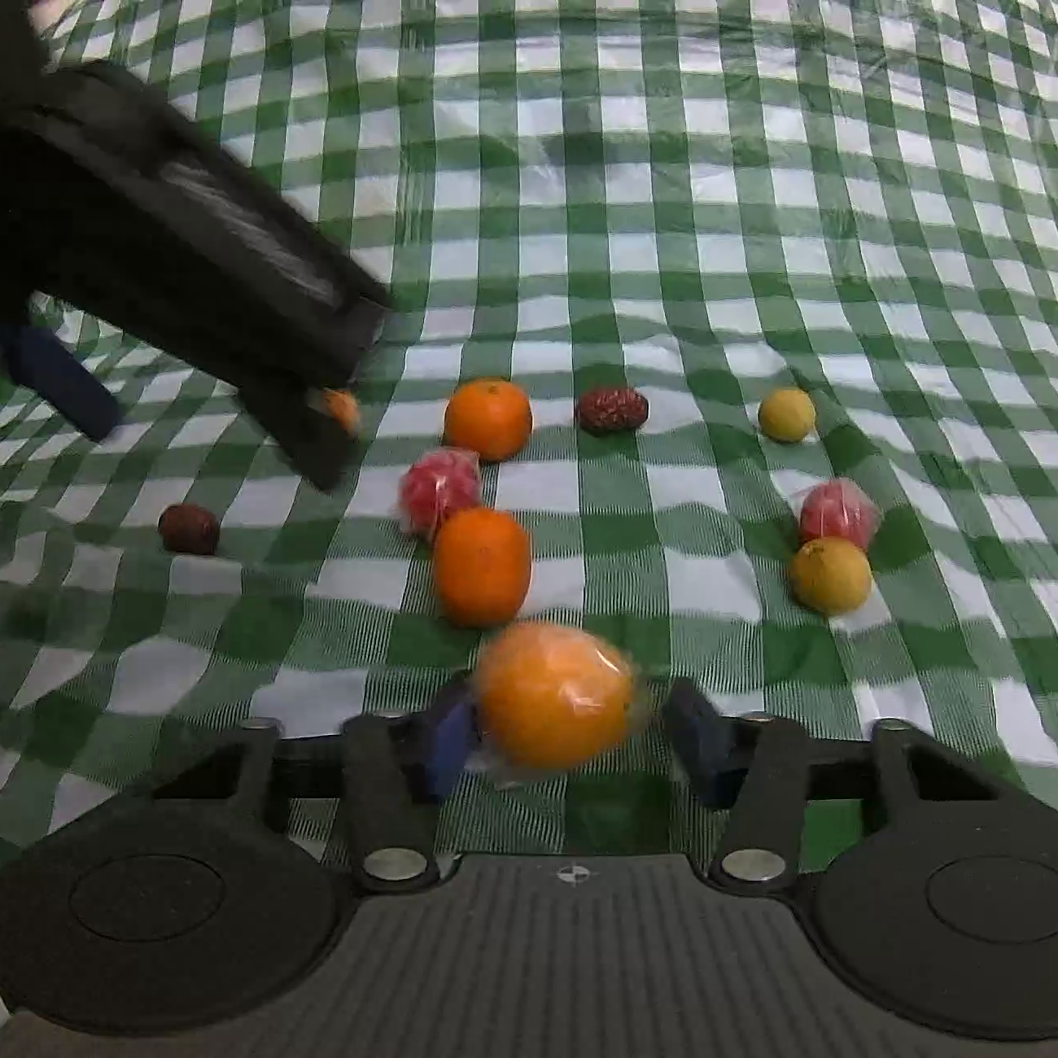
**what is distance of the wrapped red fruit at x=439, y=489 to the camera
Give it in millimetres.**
207 mm

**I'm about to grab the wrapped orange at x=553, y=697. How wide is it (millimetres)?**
38 mm

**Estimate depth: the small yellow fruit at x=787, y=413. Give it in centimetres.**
26.3 cm

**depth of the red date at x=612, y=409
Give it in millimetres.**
263 mm

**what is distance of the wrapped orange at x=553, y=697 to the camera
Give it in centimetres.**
13.4 cm

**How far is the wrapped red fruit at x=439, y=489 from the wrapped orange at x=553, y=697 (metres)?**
0.100 m

